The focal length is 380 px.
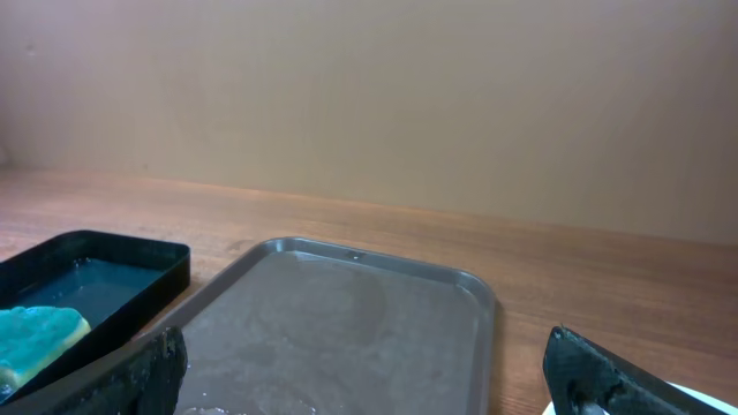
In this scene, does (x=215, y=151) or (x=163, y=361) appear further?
(x=215, y=151)

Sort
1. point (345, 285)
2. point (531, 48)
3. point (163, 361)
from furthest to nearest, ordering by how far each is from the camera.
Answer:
point (531, 48), point (345, 285), point (163, 361)

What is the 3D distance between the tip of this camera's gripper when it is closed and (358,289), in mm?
333

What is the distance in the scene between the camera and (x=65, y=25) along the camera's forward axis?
26.05 inches

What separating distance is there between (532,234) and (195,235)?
1.613 feet

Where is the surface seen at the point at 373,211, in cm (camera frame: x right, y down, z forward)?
(1.2, 0.9, 61.8)

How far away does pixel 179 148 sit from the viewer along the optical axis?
27.97 inches

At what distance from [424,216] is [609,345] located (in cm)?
31.2

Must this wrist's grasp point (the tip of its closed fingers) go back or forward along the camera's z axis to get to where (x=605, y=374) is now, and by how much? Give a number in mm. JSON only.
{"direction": "back", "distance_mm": 23}

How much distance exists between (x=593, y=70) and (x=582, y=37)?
4.6cm

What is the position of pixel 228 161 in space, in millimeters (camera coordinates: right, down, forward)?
(-255, -82, 696)

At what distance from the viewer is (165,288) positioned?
1.263ft

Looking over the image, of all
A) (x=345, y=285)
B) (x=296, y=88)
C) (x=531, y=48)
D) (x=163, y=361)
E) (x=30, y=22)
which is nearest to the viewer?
(x=163, y=361)

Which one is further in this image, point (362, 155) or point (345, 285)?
point (362, 155)

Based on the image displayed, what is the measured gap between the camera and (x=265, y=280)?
0.436 m

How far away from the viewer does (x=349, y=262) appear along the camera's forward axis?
1.553ft

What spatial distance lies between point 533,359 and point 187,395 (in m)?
0.295

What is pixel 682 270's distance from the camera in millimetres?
471

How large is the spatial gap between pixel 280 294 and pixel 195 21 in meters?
0.473

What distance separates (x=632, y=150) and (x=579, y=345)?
554mm

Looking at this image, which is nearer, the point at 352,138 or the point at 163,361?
the point at 163,361

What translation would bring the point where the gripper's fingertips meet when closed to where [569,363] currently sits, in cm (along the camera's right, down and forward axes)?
(4.6, 0.1, -1.1)

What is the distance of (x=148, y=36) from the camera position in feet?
2.065

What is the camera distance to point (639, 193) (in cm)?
53.8

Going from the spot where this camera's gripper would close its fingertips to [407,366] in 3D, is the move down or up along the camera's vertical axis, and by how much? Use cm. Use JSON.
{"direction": "down", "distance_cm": 10.4}

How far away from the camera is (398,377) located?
313mm

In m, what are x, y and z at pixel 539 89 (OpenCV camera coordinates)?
(0.240, -0.161, 0.514)
